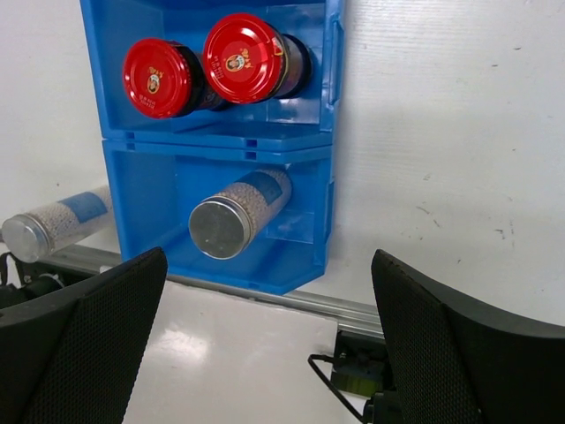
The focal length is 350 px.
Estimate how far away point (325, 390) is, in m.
0.536
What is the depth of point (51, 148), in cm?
53.8
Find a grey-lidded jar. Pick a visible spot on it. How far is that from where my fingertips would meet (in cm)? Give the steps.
Where the fingertips would meet: pixel (268, 255), depth ≈ 14.9 cm
Grey-lidded jar: pixel (228, 218), depth ≈ 30.6 cm
Forward = object depth − fingertip depth = 30.6 − 14.9 = 15.7 cm
Right of the fingertips ≈ -4.2 cm
Down from the fingertips ≈ -1.5 cm
Total distance = √(forward² + right² + down²) = √(15.7² + (-4.2)² + (-1.5)²) = 16.3 cm
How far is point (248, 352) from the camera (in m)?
0.555
